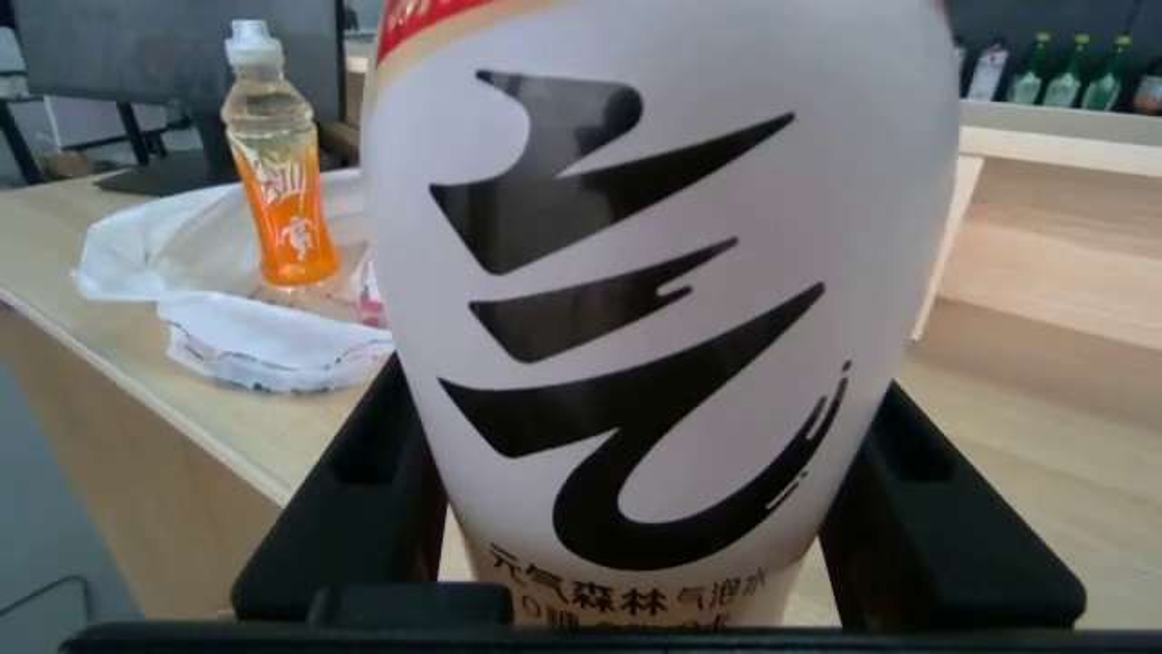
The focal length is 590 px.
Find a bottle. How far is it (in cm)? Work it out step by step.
Location: (267, 115)
Endpoints: (237, 162), (316, 142)
Span in pixels = √((316 − 237)² + (162 − 142)²) = 81 px
Real span ≈ 6.4 cm
Distance = focal length × real span / span in pixels = 590 × 6.4 / 81 = 46.6 cm
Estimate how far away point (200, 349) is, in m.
0.442
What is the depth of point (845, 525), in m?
0.086
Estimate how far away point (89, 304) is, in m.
0.544
